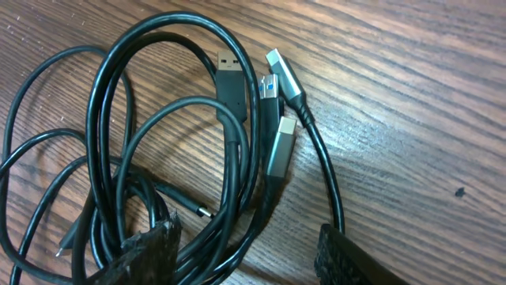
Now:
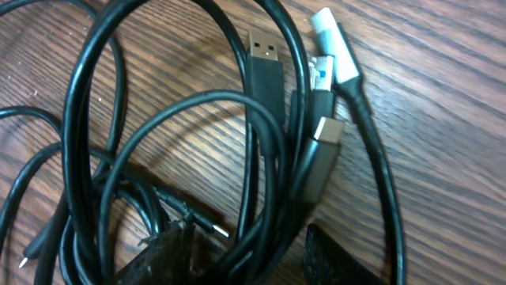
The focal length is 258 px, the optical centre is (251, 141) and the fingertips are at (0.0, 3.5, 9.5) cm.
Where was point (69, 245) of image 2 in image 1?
[98, 232]
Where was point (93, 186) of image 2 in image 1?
[113, 186]
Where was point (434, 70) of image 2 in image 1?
[357, 86]
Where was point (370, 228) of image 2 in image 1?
[319, 205]
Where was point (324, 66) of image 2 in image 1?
[271, 81]
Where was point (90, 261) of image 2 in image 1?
[114, 246]
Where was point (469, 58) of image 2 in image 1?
[380, 77]
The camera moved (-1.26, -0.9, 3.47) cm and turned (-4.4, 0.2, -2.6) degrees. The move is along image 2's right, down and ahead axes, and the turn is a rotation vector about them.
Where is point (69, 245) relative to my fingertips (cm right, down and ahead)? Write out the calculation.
In image 1: (98, 232)
Lens distortion: small
With the camera's turn undone = (98, 232) rotated by (4.4, -0.2, 2.6) degrees = (97, 204)
Parallax in y = 204 - 245 = -41 px
Pixels from centre = 204 - 141 = 63 px
Depth = (focal length * move down - pixels from centre * move ahead) / parallax = (258 * (-0.9) - 63 * 3.47) / (-41) = (-232.2 - 218.61) / (-41) = -450.81 / (-41) = 11.0 cm
Right of the camera = (x - centre x) * depth / focal length = (69 - 251) * 11.0 / 258 = -7.8 cm
Down from the camera = (y - centre y) * depth / focal length = (245 - 141) * 11.0 / 258 = 4.4 cm
Offset = (right, down, depth) - fingertips = (-7.8, 4.4, 11.0) - (0.0, 3.5, 9.5) = (-7.8, 0.9, 1.5) cm
Between the fingers? no
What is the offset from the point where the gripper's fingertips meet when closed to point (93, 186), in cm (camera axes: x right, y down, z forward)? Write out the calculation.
In image 1: (113, 186)
Lens distortion: small
With the camera's turn undone = (113, 186) rotated by (4.4, -0.2, 2.6) degrees = (112, 160)
Parallax in y = 160 - 186 = -26 px
Pixels from centre = 160 - 141 = 19 px
Depth = (focal length * move down - pixels from centre * move ahead) / parallax = (258 * (-0.9) - 19 * 3.47) / (-26) = (-232.2 - 65.93) / (-26) = -298.13 / (-26) = 11.5 cm
Right of the camera = (x - centre x) * depth / focal length = (93 - 251) * 11.5 / 258 = -7.0 cm
Down from the camera = (y - centre y) * depth / focal length = (186 - 141) * 11.5 / 258 = 2.0 cm
Offset = (right, down, depth) - fingertips = (-7.0, 2.0, 11.5) - (0.0, 3.5, 9.5) = (-7.0, -1.5, 2.0) cm
Between the fingers? no
